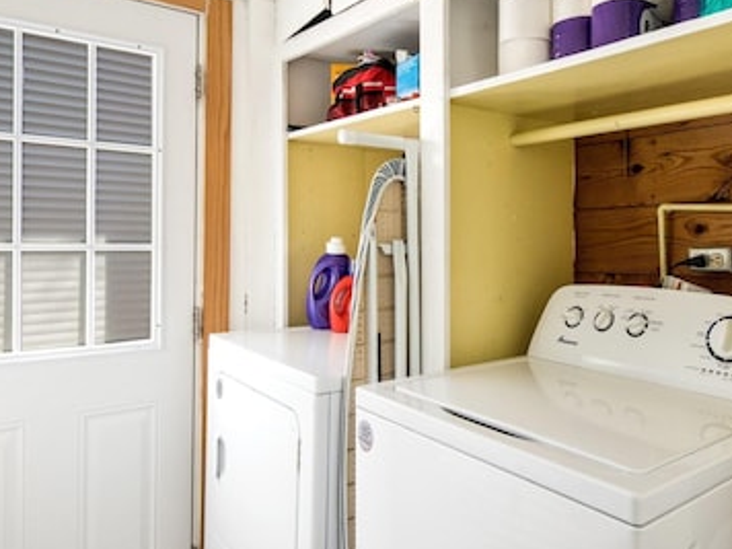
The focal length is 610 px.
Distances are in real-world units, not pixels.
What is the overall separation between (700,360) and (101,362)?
1803 millimetres

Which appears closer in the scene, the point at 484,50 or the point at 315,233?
the point at 484,50

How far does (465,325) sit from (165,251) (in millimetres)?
1151

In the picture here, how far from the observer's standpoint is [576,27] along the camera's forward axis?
1.23 metres

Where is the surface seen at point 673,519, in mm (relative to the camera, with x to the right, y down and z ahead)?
(413, 328, 785)

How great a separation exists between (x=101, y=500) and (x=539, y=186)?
5.66ft

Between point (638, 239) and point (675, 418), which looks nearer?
point (675, 418)

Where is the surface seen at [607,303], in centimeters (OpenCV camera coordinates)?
(59, 7, 143)

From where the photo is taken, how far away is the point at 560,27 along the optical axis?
1.26 meters

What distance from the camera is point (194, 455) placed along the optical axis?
7.53ft

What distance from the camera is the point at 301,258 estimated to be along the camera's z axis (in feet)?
7.61

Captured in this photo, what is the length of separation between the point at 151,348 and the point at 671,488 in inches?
71.4

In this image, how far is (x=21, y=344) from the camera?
203cm

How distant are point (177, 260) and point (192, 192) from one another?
24 centimetres

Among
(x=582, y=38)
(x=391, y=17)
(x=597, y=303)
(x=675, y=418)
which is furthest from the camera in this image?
(x=391, y=17)

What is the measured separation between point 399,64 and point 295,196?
0.74 meters

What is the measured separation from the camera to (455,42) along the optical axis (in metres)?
1.49

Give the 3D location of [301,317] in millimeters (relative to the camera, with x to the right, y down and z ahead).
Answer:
(-227, 155, 2335)

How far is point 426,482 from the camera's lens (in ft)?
3.66

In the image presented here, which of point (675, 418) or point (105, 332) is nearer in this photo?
point (675, 418)

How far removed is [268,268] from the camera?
236cm

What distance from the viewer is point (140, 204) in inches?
84.8

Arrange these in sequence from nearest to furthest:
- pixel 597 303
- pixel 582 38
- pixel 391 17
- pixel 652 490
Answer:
pixel 652 490 → pixel 582 38 → pixel 597 303 → pixel 391 17
